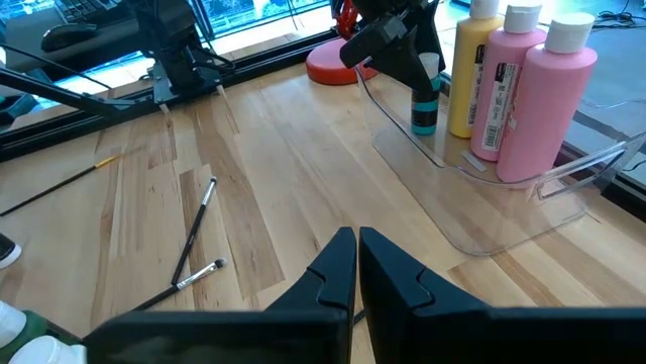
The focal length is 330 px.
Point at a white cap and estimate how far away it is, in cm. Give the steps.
Location: (570, 26)
Edges: (550, 26), (586, 38)
Apparent size = √((586 − 550)² + (38 − 26)²) = 38 px
True size ≈ 2.7 cm
Distance from the camera = focal length × true size ÷ apparent size = 330 × 2.7 ÷ 38 = 23.4 cm
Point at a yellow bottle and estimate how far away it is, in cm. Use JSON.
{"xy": [482, 21], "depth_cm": 32.1}
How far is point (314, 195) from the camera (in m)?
0.39
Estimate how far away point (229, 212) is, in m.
0.39
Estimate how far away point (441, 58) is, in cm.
38.3
